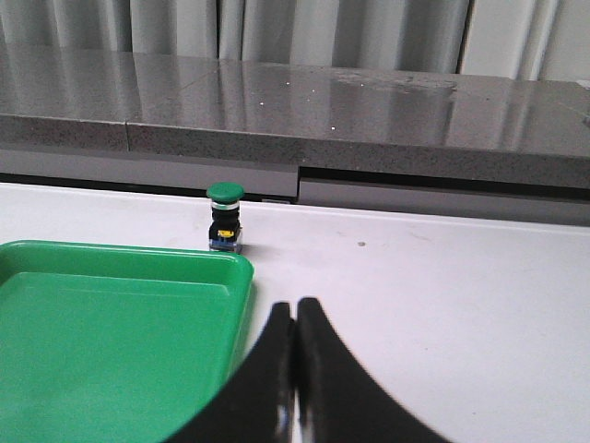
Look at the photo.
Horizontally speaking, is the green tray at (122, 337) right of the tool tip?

Nope.

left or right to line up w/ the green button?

Left.

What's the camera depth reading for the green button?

45.5 cm.

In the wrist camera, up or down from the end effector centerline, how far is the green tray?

Down 15.7 cm.

